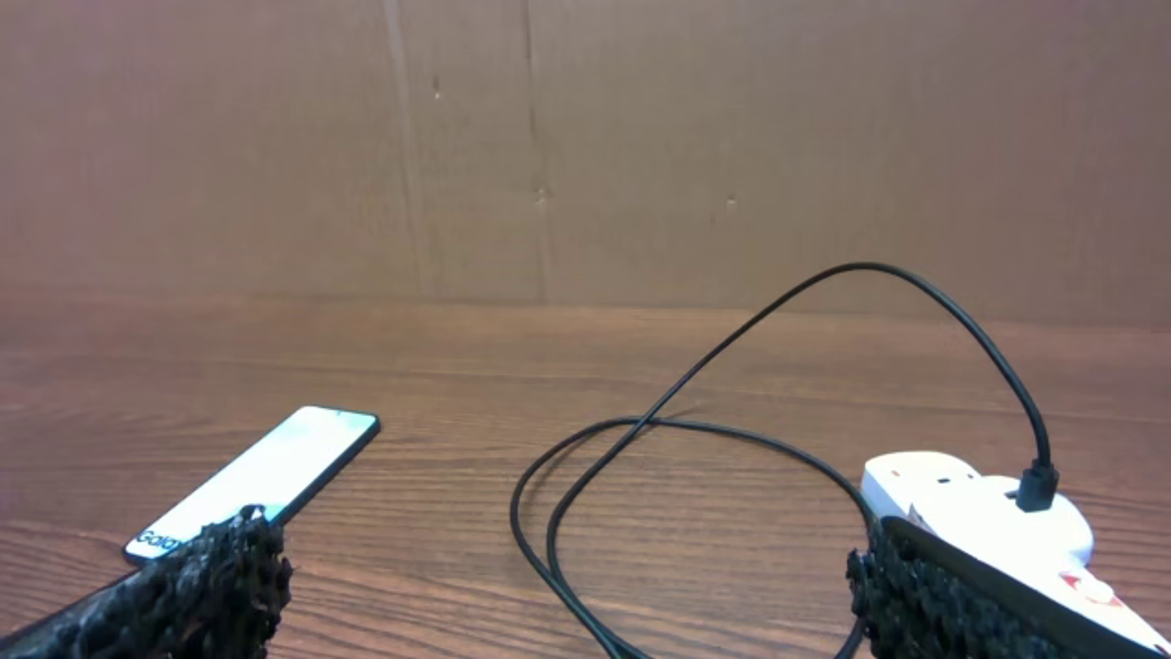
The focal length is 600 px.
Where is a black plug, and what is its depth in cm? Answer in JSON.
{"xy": [1038, 478], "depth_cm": 26.2}
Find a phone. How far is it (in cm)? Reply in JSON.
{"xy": [275, 476], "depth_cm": 39.4}
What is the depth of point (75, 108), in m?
0.68
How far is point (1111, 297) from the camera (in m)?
0.55
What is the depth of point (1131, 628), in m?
0.25
